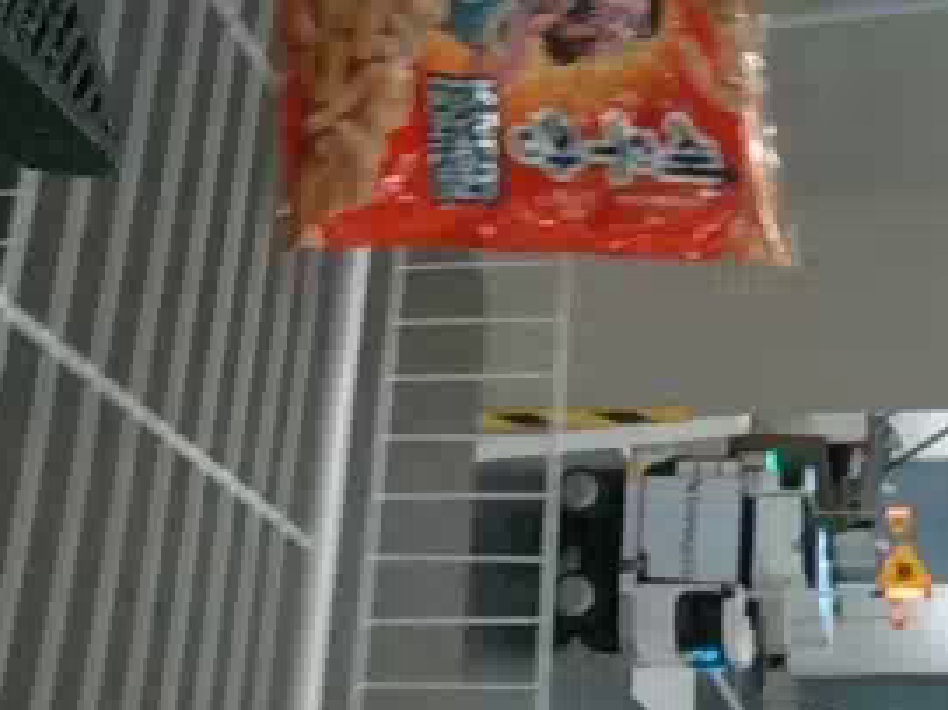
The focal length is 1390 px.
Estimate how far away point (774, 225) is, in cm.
59.6
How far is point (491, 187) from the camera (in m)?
0.555
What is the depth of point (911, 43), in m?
1.773
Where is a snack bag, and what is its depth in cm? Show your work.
Pixel: (547, 89)
Edge pixels: (286, 53), (762, 70)
Apparent span = √((762 − 286)² + (70 − 53)²) = 476 px
Physical span ≈ 20.1 cm
Depth = focal length × physical span ÷ apparent span = 1390 × 20.1 ÷ 476 = 58.7 cm
